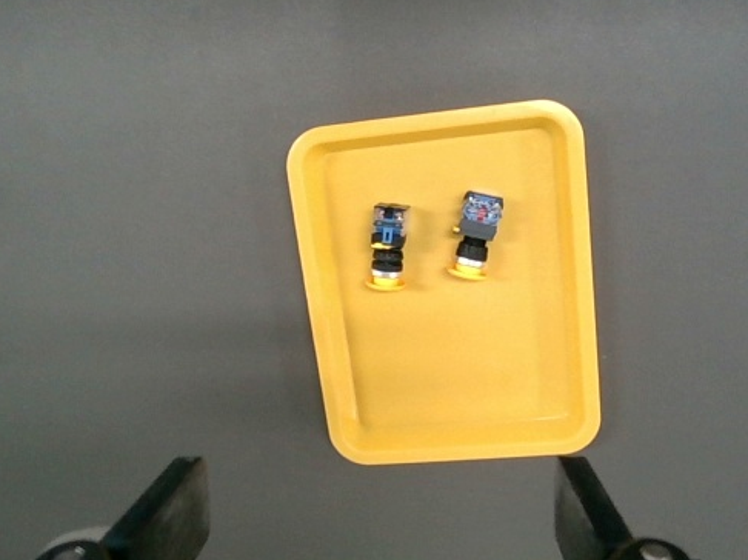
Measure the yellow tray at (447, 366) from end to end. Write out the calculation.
Actual size ≈ 33.2 cm
Edges: (432, 113), (456, 458)
Size in pixels = √((456 - 432)² + (458 - 113)²) = 346 px
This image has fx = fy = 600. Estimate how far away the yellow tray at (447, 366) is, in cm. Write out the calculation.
Depth = focal length · actual size / size in pixels = 600 · 33.2 / 346 = 57.6 cm
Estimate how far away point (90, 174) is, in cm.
60.0
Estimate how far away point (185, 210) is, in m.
0.60
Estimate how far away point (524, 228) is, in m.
0.56
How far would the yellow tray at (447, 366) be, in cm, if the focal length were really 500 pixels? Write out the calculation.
Depth = focal length · actual size / size in pixels = 500 · 33.2 / 346 = 48.0 cm
